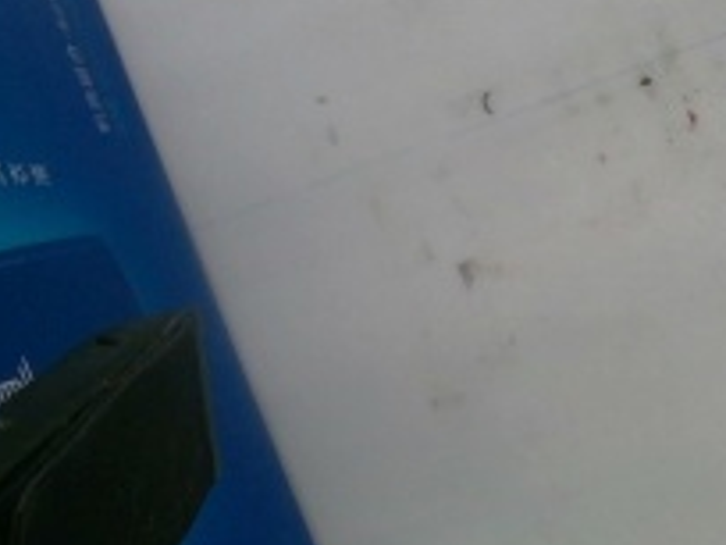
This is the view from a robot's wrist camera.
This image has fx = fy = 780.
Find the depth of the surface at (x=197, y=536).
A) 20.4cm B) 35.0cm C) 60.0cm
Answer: A)
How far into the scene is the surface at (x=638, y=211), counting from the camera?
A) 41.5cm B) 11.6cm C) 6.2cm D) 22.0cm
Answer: D)
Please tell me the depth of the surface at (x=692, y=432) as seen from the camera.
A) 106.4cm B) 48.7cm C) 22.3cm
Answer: C)
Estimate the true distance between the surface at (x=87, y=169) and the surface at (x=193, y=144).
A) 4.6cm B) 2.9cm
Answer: A)
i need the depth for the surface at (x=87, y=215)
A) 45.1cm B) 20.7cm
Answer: B)
